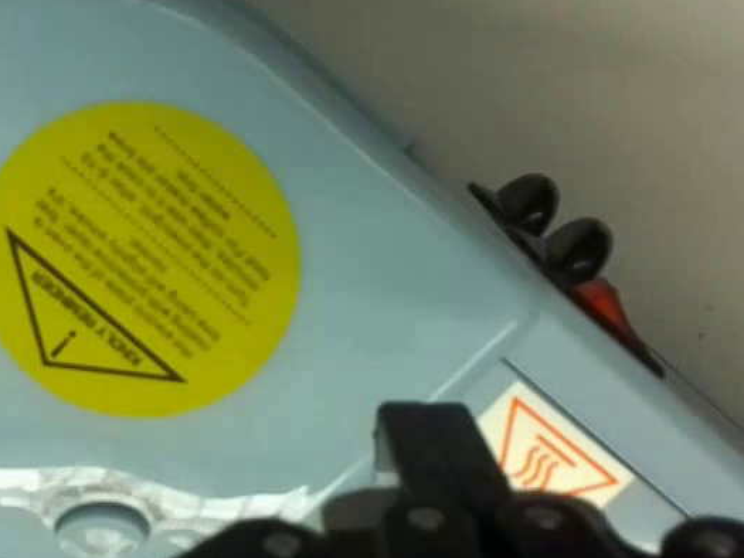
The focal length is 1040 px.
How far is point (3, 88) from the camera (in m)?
0.200
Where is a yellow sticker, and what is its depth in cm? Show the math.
Position in the image: (138, 232)
Edge pixels: (136, 104), (136, 417)
Span in pixels = 417 - 104 = 313 px
Real span ≈ 6.5 cm
Depth = focal length * real span / span in pixels = 1040 * 6.5 / 313 = 21.6 cm
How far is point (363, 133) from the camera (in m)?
0.204
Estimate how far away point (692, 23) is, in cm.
38.5
